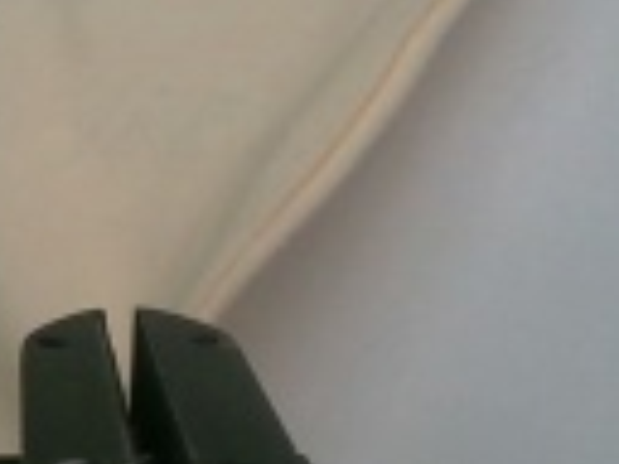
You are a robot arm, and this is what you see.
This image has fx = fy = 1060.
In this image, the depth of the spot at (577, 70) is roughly 17 cm.
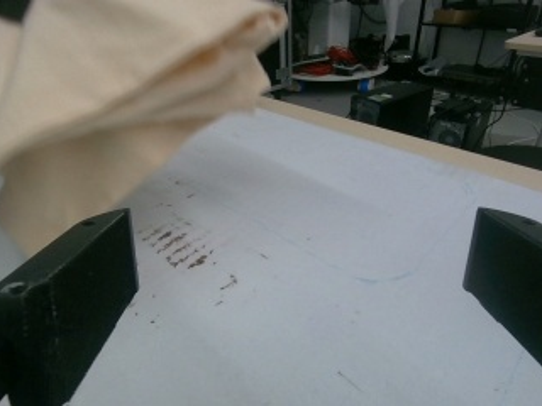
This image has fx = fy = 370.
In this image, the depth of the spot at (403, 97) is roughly 159 cm.
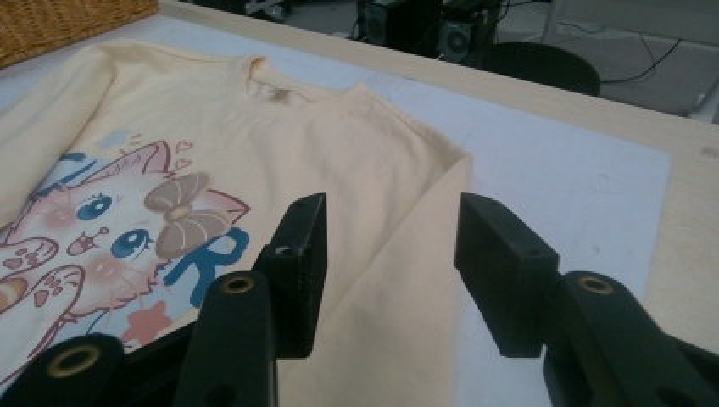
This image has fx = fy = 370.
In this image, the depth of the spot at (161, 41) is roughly 45 cm.
